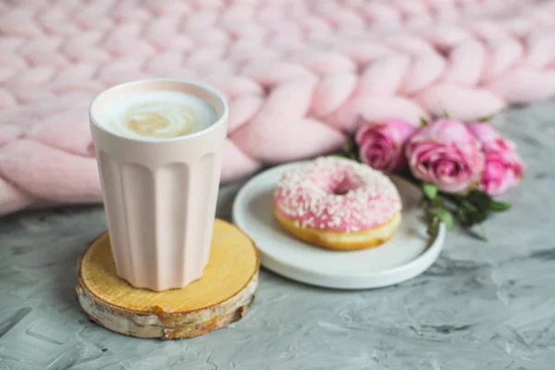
**Question:** How far does the white ceramic plate at column 335, row 263 lie from the point of view of this shot? No need to be exact.
**Answer:** 64 cm

**Question:** Hey, which is nearer the camera, the cup with ribbed texture at column 159, row 190 or the pink rose at column 446, row 155?
**Answer:** the cup with ribbed texture

**Question:** quick check: the pink glazed donut at column 338, row 204 or pixel column 285, row 30 closer to cam?
**Answer:** the pink glazed donut at column 338, row 204

